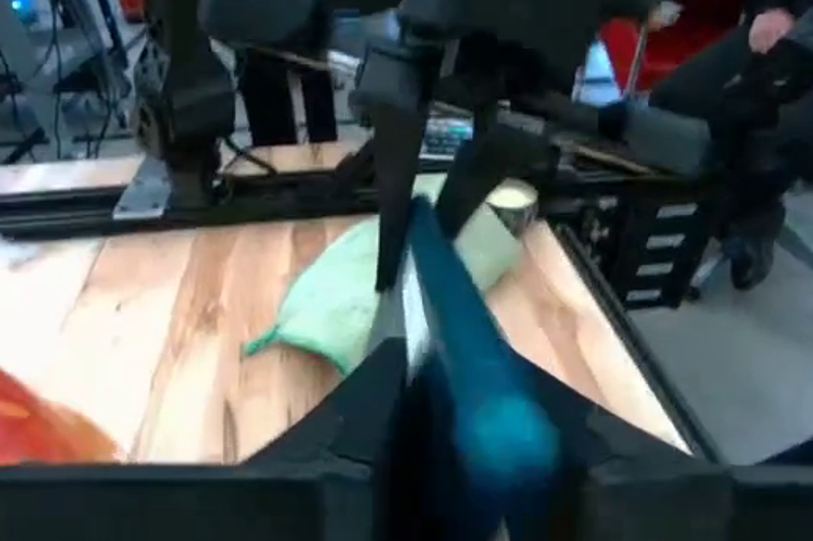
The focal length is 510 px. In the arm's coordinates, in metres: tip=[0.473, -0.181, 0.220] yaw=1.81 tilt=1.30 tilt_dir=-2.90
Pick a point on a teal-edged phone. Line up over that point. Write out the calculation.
Teal-edged phone: at (468, 366)
Going straight down, the gripper lands at: (448, 364)
Gap right in the image ≈ 0.000 m
Gap up in the image ≈ -0.024 m
Image right, in the arm's axes = (cos(yaw), sin(yaw)) = (cos(1.81), sin(1.81)) = (-0.237, 0.972)
Image up, in the arm's axes = (-sin(yaw), cos(yaw)) = (-0.972, -0.237)
Move = gap right * image right + gap up * image up = 0.000 * (-0.237, 0.972) + (-0.024) * (-0.972, -0.237) = (0.023, 0.006) m
New position = tip + move = (0.473, -0.181) + (0.023, 0.006) = (0.496, -0.175) m
Length of the move = sqrt(0.023^2 + 0.006^2) = 0.024 m
Already lined up (within 0.02 m)? 0.024 >= 0.02, so no
